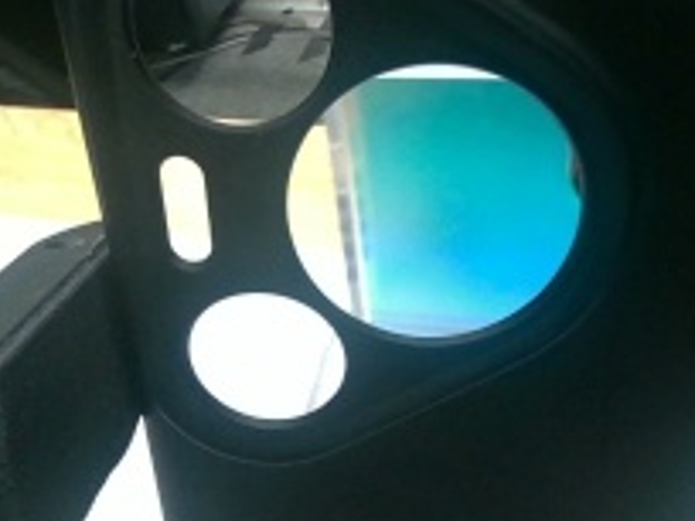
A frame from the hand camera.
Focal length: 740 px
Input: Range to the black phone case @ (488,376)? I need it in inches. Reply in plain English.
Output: The black phone case @ (488,376) sits 3.5 inches from the camera.
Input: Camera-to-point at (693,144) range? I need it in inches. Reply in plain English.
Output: The point at (693,144) sits 3.0 inches from the camera.
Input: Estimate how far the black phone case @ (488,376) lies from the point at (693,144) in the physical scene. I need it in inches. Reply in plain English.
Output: distance from the point at (693,144) to the black phone case @ (488,376) is roughly 1.4 inches
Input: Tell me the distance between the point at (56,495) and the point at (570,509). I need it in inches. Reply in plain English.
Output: The actual distance between the point at (56,495) and the point at (570,509) is close to 2.5 inches.
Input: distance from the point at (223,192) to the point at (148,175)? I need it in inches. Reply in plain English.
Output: A straight line from the point at (223,192) to the point at (148,175) would be 0.3 inches long.
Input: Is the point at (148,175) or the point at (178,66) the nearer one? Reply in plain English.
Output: The point at (148,175) and the point at (178,66) differ in depth, and the closer of them is the point at (148,175).
